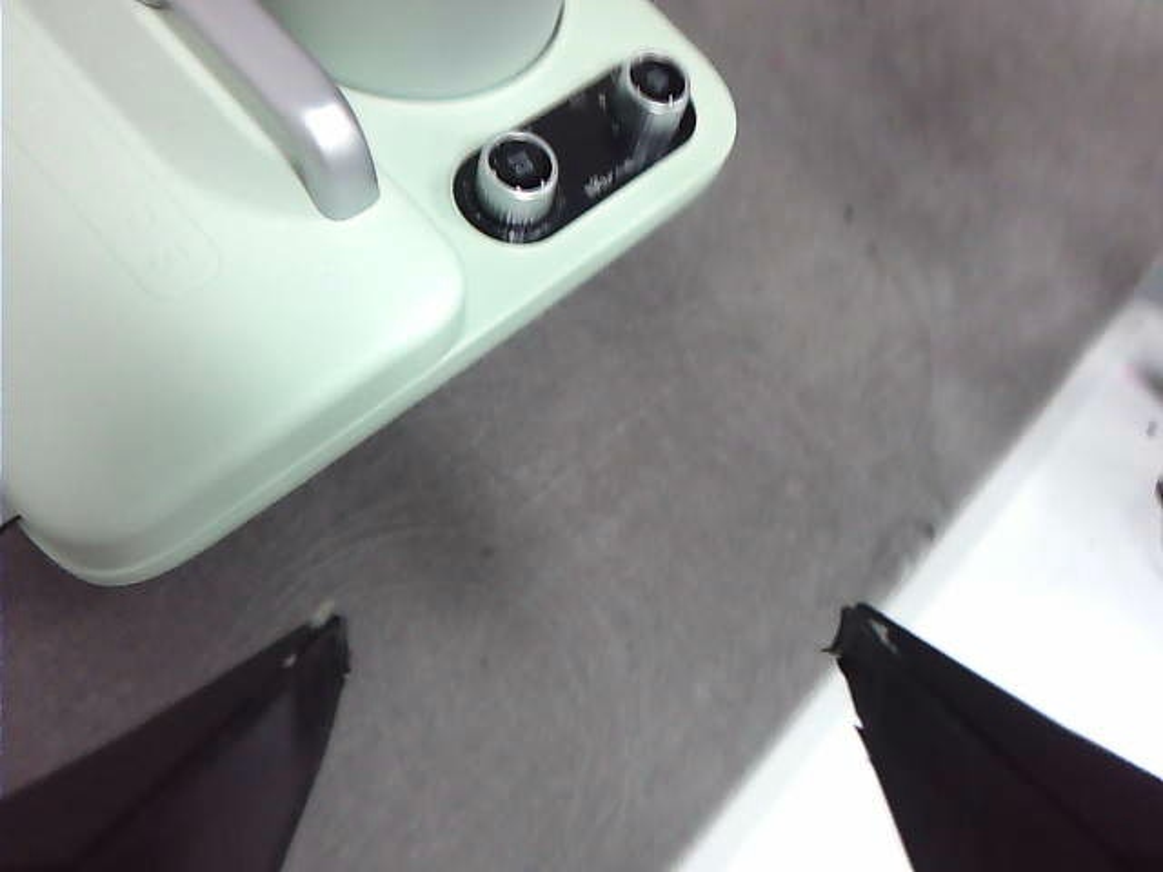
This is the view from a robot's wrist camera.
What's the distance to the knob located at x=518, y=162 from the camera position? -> around 34.2cm
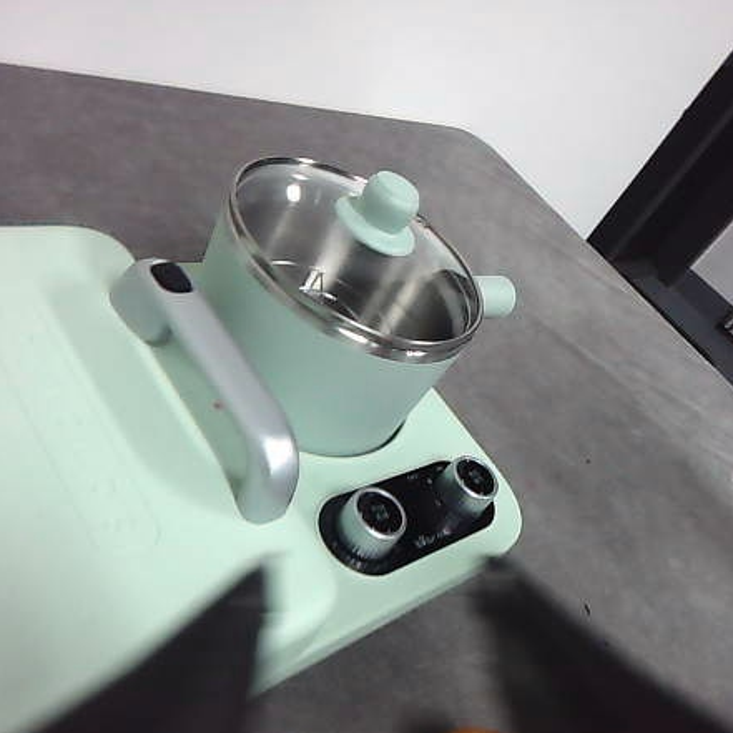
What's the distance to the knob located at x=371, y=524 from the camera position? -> around 38.5cm
